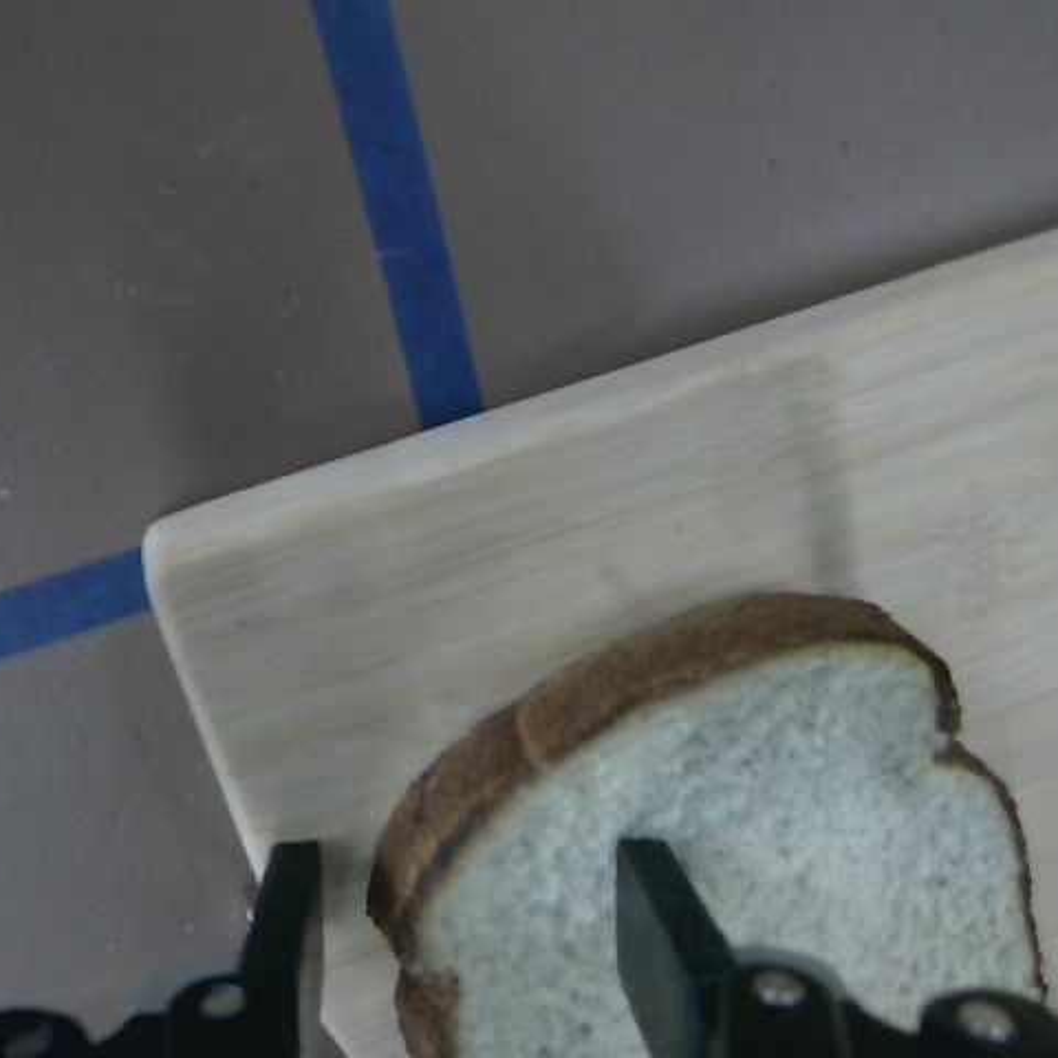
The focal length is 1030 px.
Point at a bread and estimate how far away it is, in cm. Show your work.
Position in the image: (768, 732)
Opposite edges: (373, 869), (1004, 789)
Size in the image = √((1004 − 373)² + (869 − 789)²) = 636 px
True size ≈ 9.8 cm
Depth = focal length × true size ÷ size in the image = 1030 × 9.8 ÷ 636 = 15.9 cm
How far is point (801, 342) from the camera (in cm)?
14.5
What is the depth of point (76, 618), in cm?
14.8
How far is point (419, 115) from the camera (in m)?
0.137
